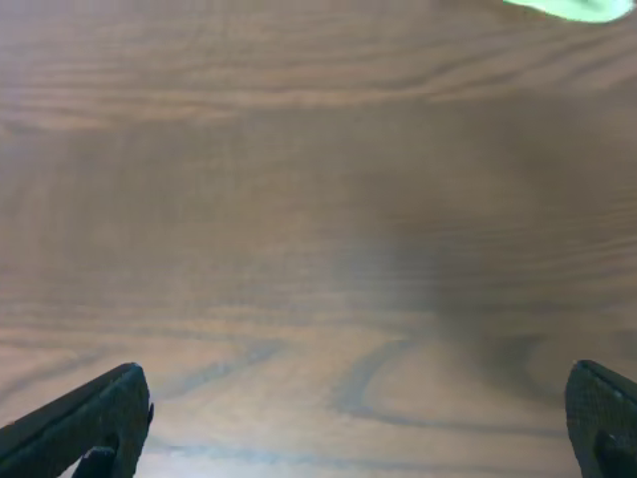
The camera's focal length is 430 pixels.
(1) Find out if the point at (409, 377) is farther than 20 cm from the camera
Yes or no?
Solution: yes
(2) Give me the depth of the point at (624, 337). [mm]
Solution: 247
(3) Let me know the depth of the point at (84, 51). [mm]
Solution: 396
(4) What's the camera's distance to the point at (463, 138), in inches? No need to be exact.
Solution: 12
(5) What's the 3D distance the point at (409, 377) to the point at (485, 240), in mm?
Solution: 103
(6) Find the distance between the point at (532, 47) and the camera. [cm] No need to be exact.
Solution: 33
